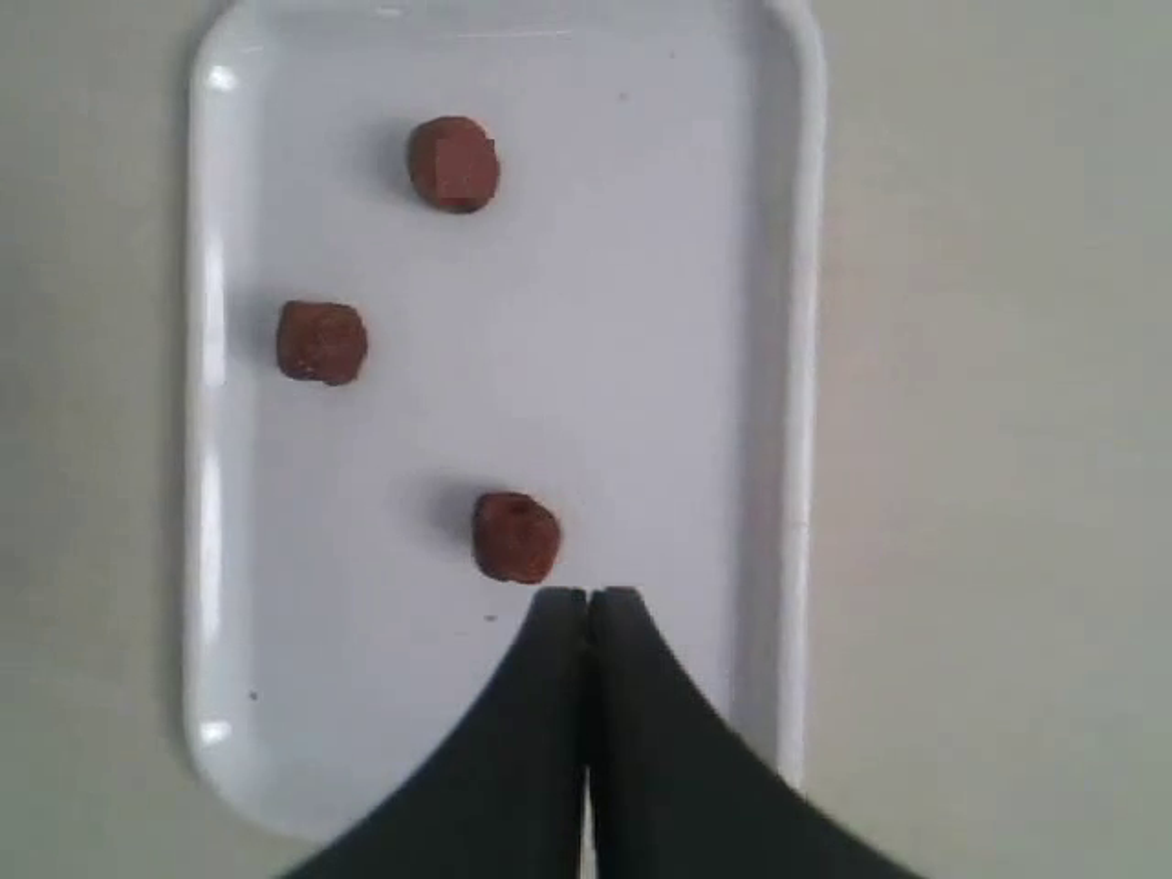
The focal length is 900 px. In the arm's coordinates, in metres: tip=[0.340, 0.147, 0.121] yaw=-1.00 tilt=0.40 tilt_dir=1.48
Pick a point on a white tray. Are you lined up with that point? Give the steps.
White tray: pixel (592, 343)
Where the gripper would land: (735, 476)
Offset right in the picture ≈ -0.043 m
Offset up in the picture ≈ 0.035 m
Picture right, in the arm's axes = (cos(yaw), sin(yaw)) = (cos(-1.00), sin(-1.00)) = (0.540, -0.841)
Picture up, in the arm's axes = (-sin(yaw), cos(yaw)) = (0.841, 0.540)
Move = offset right × picture right + offset up × picture up = -0.043 × (0.540, -0.841) + 0.035 × (0.841, 0.540) = (0.006, 0.055) m
Goal = tip + move = (0.340, 0.147) + (0.006, 0.055) = (0.346, 0.202) m
Distance to move = √(0.006² + 0.055²) = 0.055 m
Lined up (within 0.02 m)? 0.055 ≥ 0.02, so no
